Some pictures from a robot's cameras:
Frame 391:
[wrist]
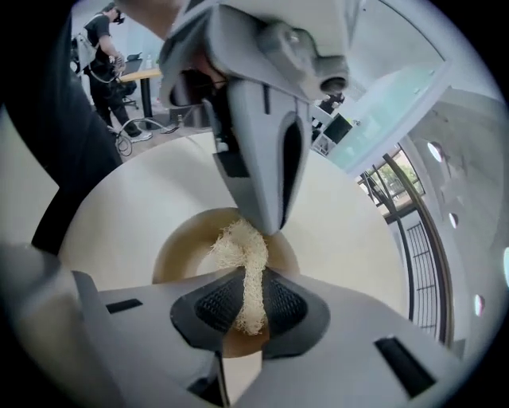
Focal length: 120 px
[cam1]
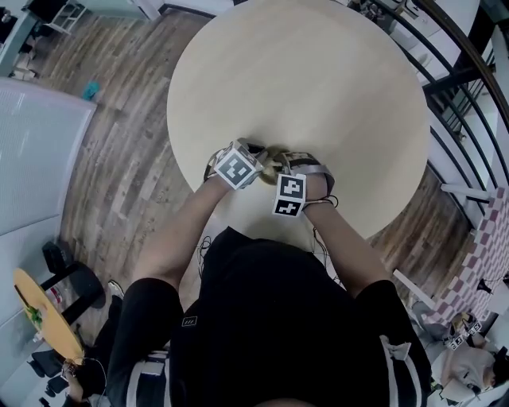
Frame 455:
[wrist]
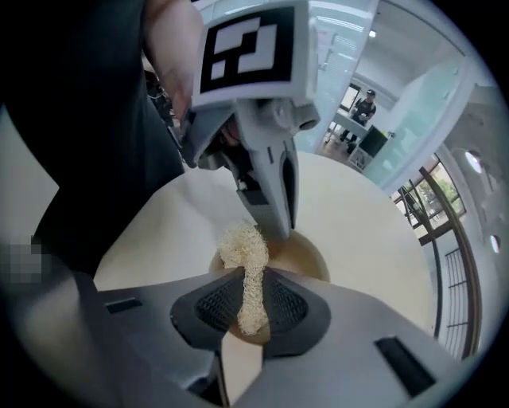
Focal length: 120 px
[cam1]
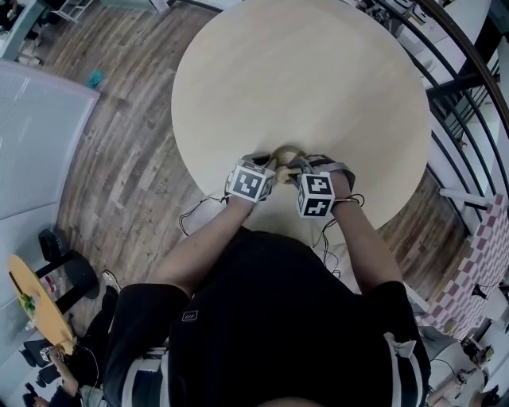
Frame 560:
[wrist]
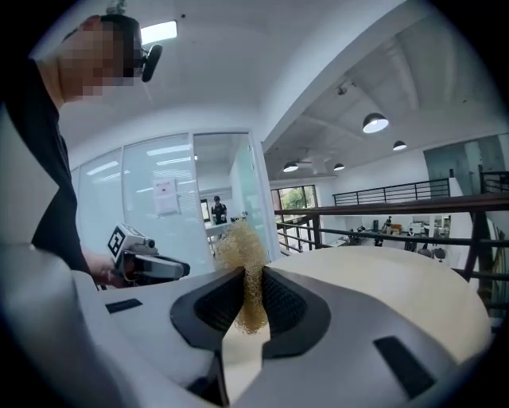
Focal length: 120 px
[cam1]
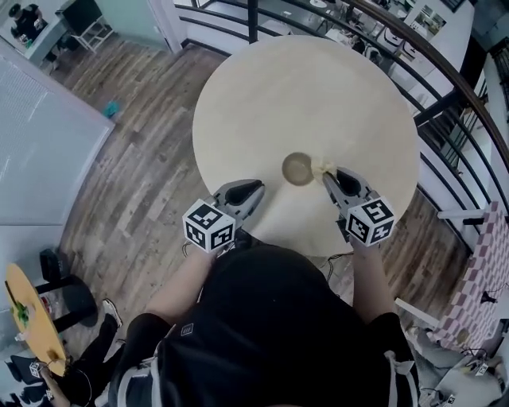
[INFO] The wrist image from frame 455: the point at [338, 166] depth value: 357 millimetres
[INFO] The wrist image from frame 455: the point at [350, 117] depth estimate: 1767 millimetres
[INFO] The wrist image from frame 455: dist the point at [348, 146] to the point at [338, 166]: 3138 millimetres
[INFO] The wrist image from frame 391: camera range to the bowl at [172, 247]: 113 millimetres
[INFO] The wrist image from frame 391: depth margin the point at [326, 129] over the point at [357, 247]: 1660 millimetres
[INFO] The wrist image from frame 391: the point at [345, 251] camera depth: 186 millimetres
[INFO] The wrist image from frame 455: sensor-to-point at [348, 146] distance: 2336 millimetres
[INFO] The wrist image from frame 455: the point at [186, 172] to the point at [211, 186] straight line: 77 millimetres
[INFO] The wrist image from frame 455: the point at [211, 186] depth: 229 millimetres
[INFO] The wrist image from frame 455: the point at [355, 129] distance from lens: 1737 millimetres
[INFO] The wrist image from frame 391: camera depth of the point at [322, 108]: 2001 millimetres
